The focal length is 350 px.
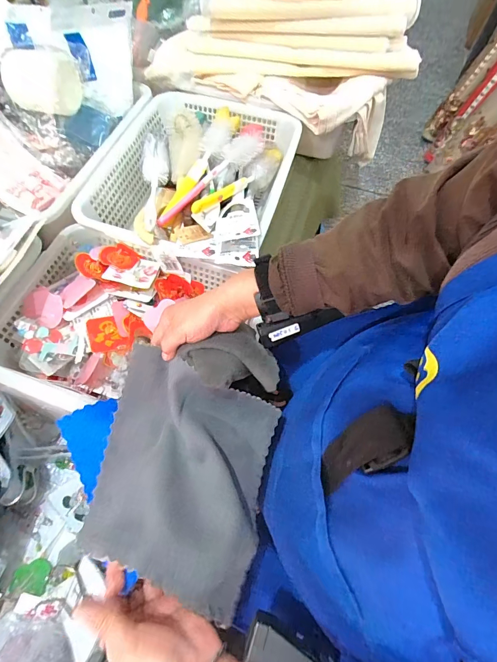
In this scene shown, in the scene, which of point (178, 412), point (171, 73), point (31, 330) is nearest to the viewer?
point (178, 412)

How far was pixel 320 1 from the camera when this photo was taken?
746 millimetres

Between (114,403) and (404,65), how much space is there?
893 millimetres

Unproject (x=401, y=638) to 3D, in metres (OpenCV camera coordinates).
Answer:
(0.108, 0.216, 0.248)

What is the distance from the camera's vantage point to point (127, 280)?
1.895 feet

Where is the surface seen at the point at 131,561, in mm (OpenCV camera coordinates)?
(-107, 212, 324)

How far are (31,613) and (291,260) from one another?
1.587 ft

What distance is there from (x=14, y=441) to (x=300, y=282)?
0.444 metres

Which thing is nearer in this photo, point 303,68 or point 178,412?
point 178,412

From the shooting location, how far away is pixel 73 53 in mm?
674

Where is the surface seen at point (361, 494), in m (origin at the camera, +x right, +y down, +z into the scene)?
(0.086, 0.124, 0.267)

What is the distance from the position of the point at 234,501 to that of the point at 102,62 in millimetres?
906

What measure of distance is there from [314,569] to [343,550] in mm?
63

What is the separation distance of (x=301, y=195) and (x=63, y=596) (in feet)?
3.375

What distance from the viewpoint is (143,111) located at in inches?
32.12

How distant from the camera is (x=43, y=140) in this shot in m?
0.669

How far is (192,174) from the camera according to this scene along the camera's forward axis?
0.668 m

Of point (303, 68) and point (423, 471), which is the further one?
point (303, 68)

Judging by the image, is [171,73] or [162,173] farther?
[171,73]

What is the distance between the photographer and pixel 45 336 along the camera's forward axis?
0.542 metres

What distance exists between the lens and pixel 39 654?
0.368 meters

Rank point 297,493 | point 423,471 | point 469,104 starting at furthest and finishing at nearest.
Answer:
point 469,104 → point 297,493 → point 423,471

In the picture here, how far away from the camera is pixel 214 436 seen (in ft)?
1.417
